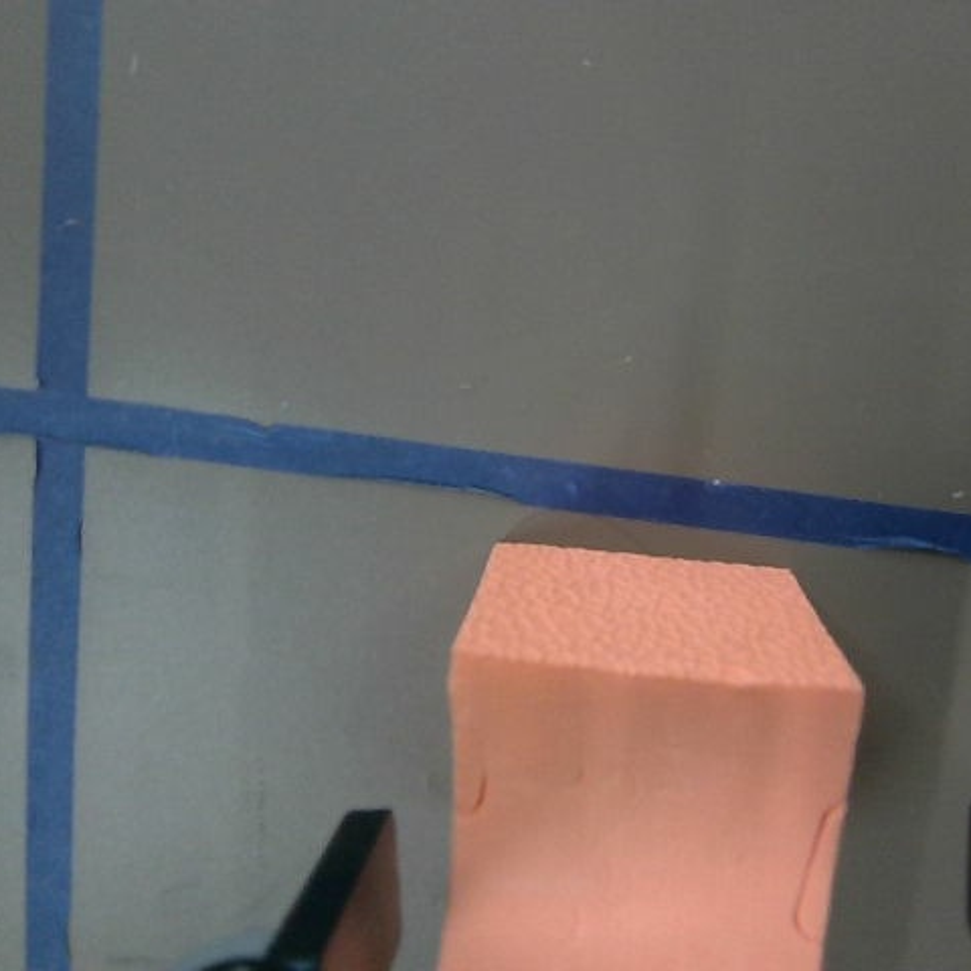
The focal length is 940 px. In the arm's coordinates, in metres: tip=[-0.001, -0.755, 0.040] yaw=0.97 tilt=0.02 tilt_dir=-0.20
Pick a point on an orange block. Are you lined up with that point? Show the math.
Orange block: pixel (652, 747)
Spot straight below the gripper: (676, 826)
Gap right in the image ≈ -0.005 m
Gap up in the image ≈ 0.025 m
Image right, in the arm's axes = (cos(yaw), sin(yaw)) = (cos(0.97), sin(0.97)) = (0.565, 0.825)
Image up, in the arm's axes = (-sin(yaw), cos(yaw)) = (-0.825, 0.565)
Move = gap right * image right + gap up * image up = -0.005 * (0.565, 0.825) + 0.025 * (-0.825, 0.565) = (-0.023, 0.010) m
New position = tip + move = (-0.001, -0.755) + (-0.023, 0.010) = (-0.024, -0.745) m
Distance to move = sqrt((-0.023)^2 + 0.010^2) = 0.025 m
Lined up (within 0.02 m)? 0.025 >= 0.02, so no
